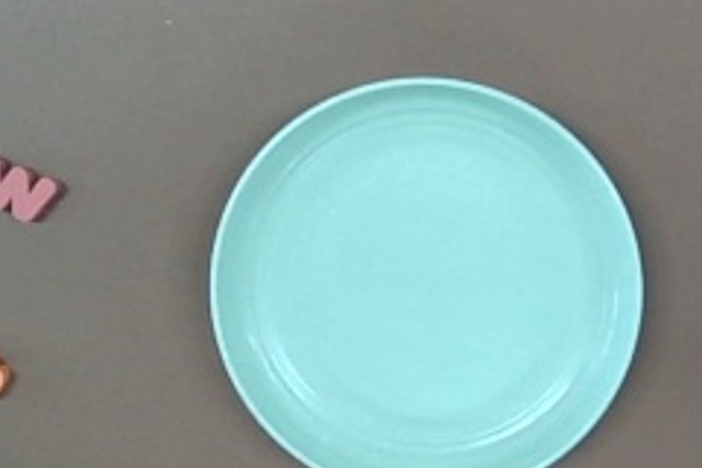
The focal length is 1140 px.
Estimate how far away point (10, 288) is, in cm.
54.8
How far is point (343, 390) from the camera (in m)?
0.552
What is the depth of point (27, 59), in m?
0.522
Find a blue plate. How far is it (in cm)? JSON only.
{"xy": [425, 250], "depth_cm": 53.4}
